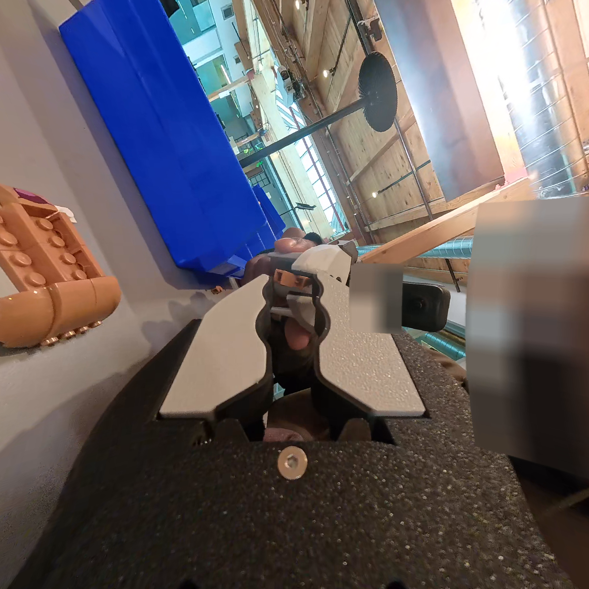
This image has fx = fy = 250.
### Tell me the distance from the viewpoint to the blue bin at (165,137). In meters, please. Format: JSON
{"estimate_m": 0.24}

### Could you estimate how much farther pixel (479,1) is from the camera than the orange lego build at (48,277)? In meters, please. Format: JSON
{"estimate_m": 1.34}

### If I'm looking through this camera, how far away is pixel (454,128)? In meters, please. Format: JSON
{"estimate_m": 1.99}

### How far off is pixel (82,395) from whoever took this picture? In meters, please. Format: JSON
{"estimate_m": 0.10}

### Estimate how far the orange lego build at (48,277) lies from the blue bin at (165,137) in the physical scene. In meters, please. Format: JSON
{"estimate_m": 0.21}

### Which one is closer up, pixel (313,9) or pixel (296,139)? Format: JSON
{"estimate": "pixel (296,139)"}

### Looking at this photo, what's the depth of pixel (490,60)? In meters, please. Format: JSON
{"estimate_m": 1.69}

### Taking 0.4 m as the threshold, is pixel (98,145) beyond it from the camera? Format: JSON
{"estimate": false}

